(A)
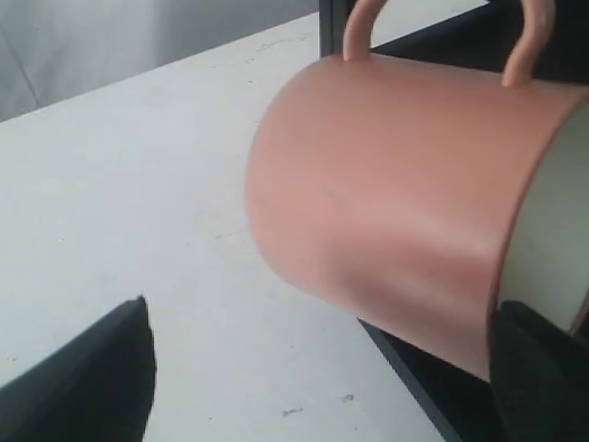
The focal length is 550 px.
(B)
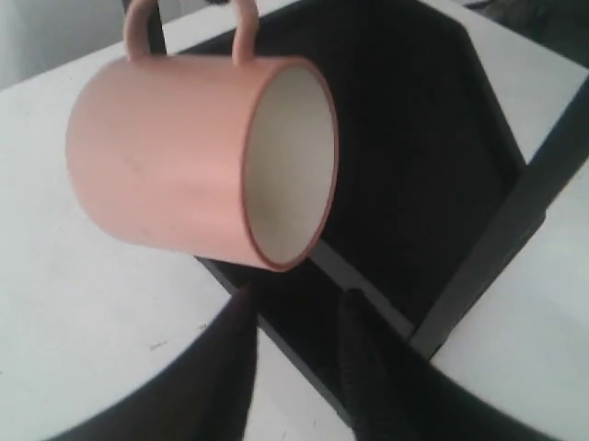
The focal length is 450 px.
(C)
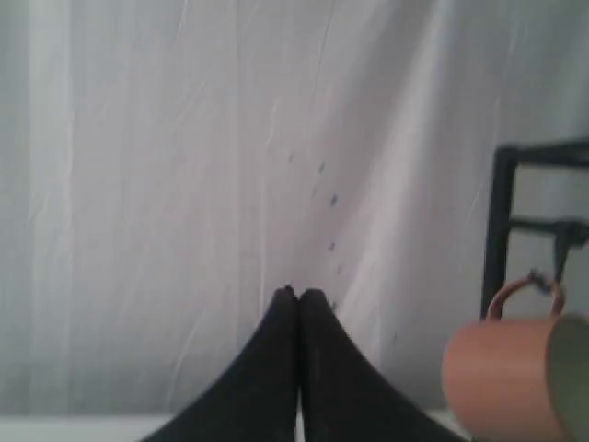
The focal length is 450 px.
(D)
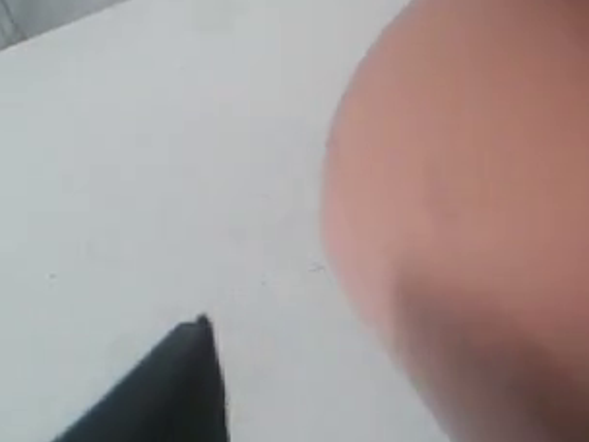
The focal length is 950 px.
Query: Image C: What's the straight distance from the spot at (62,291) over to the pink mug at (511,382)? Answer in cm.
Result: Around 69.4 cm
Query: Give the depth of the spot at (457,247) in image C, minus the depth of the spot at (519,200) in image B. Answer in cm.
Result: 65.3 cm
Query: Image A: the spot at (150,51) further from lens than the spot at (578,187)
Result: Yes
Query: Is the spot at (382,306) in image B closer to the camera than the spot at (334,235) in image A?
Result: No
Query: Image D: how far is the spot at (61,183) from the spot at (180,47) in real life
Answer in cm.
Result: Around 11.1 cm
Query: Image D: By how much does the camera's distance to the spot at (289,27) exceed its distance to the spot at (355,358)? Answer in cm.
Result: Around 15.3 cm
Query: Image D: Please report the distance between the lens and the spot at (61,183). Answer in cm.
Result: Around 50.0 cm
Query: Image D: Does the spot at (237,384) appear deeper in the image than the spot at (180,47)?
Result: No
